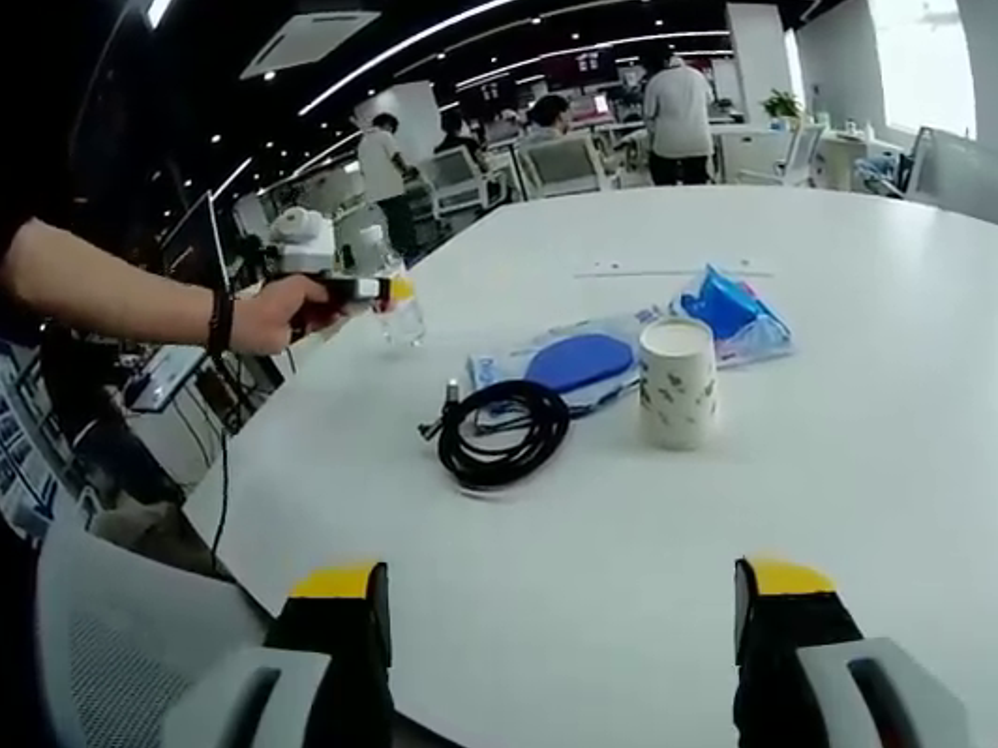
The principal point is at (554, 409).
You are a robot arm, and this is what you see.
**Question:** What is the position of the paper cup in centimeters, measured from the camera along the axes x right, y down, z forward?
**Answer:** (8.0, -2.0, 25.7)

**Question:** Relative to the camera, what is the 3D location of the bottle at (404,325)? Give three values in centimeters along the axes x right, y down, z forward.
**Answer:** (-20.3, -9.6, 48.9)

